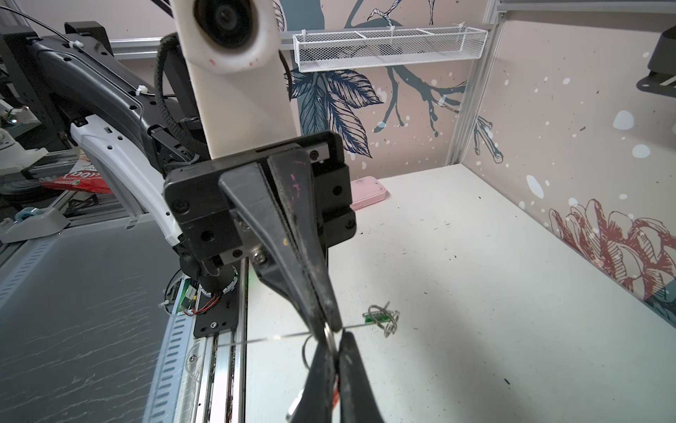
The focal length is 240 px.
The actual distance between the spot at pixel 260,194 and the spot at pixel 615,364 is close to 57.9 centimeters.
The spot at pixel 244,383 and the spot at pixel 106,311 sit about 31.5 centimeters from each other.
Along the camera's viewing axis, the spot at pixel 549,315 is 42.3 centimeters out.
